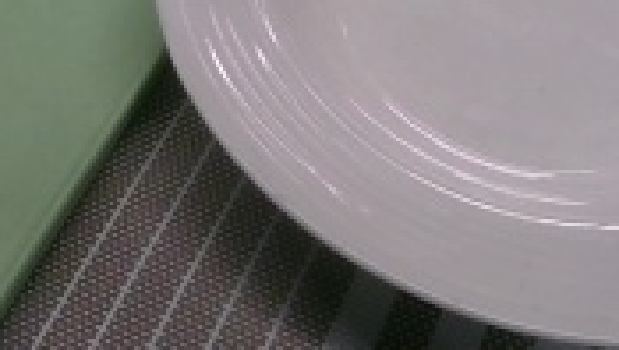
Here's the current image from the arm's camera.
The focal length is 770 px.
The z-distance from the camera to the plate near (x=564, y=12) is 0.225 m.
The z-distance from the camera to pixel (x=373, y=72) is 0.212 m.
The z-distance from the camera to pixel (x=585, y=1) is 0.227 m.
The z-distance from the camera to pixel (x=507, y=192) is 0.196 m.
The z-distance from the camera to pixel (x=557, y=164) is 0.203 m.
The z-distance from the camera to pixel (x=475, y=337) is 0.189 m.
